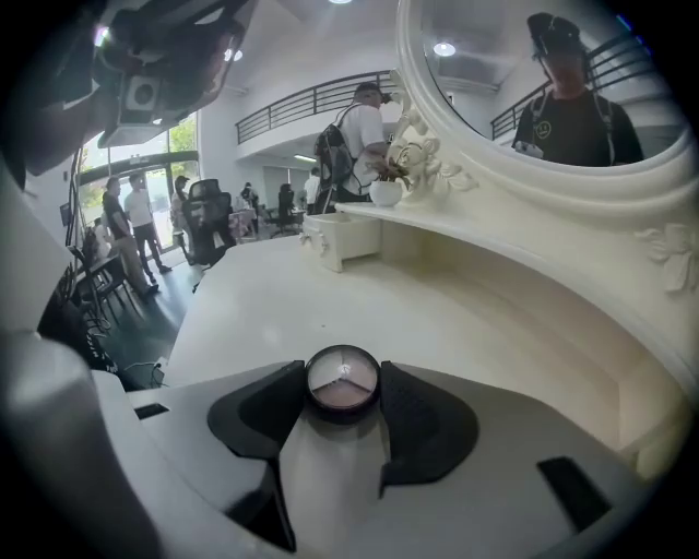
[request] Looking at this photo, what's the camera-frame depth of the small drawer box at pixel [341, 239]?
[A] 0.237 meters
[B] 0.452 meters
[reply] A
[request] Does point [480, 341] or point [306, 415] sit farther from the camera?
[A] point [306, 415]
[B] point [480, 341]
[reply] B
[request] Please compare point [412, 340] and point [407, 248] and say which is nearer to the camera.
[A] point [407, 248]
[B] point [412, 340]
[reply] B
